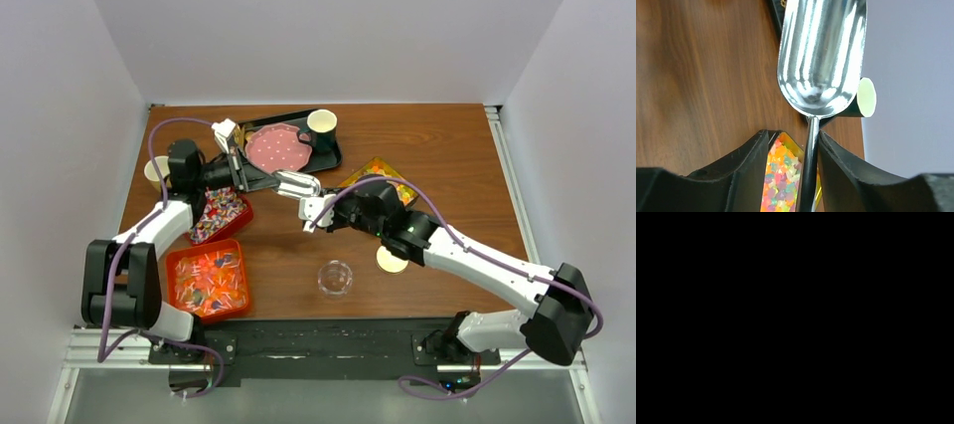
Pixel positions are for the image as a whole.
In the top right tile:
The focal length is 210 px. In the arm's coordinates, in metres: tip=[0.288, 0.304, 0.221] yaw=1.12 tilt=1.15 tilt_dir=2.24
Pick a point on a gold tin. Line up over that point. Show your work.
Gold tin: pixel (784, 190)
Spot straight below the gripper: (690, 129)
Error right in the picture ~ 0.174 m
Error up in the picture ~ -0.119 m
Picture right, in the arm's axes = (cos(yaw), sin(yaw)) = (cos(1.12), sin(1.12)) = (0.436, 0.900)
Picture up, in the arm's axes = (-sin(yaw), cos(yaw)) = (-0.900, 0.436)
Move = error right * picture right + error up * picture up = 0.174 * (0.436, 0.900) + (-0.119) * (-0.900, 0.436) = (0.183, 0.105) m
New position = tip + move = (0.288, 0.304) + (0.183, 0.105) = (0.471, 0.409) m
Distance to move = sqrt(0.183**2 + 0.105**2) = 0.211 m
Lined up before the move (within 0.02 m)? 0.211 >= 0.02, so no
